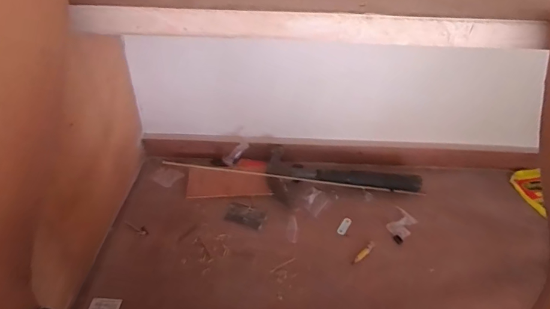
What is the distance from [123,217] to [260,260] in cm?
25.3

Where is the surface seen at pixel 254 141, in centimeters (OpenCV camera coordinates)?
(-4.2, -2.6, 74.2)

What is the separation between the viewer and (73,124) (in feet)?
1.58

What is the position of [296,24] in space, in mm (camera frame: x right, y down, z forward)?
(13, -78, 219)

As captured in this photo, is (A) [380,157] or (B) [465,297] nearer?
(B) [465,297]

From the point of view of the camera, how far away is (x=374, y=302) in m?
0.51

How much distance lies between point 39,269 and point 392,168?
59.3 centimetres

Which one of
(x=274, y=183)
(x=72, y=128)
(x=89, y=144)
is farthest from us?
(x=274, y=183)

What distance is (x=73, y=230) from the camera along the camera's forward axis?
49.1 cm

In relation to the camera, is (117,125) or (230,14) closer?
(230,14)

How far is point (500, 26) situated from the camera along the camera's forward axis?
0.21 m

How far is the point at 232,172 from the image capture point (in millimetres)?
689

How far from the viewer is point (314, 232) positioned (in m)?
0.60

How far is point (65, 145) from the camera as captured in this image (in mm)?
471

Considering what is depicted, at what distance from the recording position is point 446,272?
1.813 ft

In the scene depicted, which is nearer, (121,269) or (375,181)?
(121,269)

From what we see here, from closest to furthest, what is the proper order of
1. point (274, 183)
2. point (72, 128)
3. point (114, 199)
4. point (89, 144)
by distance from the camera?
point (72, 128) < point (89, 144) < point (114, 199) < point (274, 183)

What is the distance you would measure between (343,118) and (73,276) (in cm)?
51.9

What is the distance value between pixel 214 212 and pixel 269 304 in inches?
7.88

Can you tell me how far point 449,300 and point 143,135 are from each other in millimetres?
614

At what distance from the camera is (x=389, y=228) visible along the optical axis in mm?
611

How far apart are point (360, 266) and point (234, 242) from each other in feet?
0.66

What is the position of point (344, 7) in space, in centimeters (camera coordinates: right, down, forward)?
(4.2, -8.9, 22.1)
